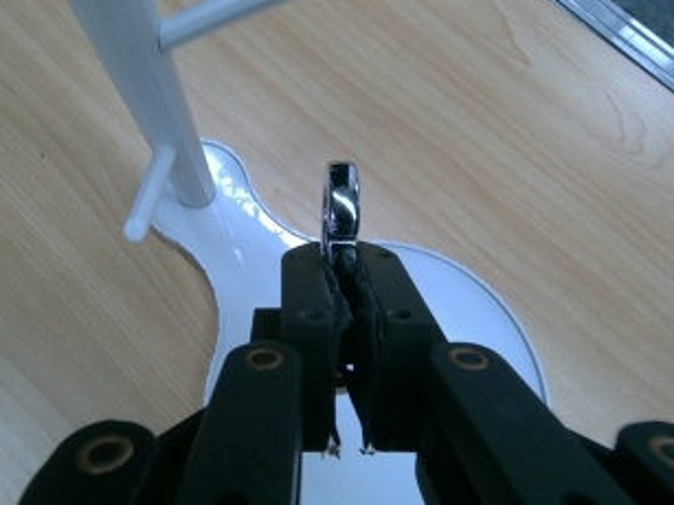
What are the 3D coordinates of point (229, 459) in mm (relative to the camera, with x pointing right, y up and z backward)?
(-12, -23, -52)

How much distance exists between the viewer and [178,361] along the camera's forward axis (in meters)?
0.24

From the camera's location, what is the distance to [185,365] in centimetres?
23.9

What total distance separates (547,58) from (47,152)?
0.30 m

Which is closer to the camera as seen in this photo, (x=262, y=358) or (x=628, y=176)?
(x=262, y=358)

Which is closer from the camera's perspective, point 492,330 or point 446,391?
point 446,391

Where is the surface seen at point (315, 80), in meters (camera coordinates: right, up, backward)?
(-0.013, 0.102, -0.282)

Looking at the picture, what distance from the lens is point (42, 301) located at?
0.777 ft

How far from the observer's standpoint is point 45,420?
225 millimetres

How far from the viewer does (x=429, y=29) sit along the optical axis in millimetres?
298

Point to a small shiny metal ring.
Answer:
(339, 207)

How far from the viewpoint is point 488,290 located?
0.25 m

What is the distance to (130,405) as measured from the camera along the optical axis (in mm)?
231

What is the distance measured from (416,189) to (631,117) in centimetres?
14.1

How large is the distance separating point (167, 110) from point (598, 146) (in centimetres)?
25.2

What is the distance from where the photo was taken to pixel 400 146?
0.28 meters

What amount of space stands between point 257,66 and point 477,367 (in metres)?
0.25

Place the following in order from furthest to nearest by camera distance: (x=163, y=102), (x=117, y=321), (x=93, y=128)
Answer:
(x=93, y=128), (x=117, y=321), (x=163, y=102)
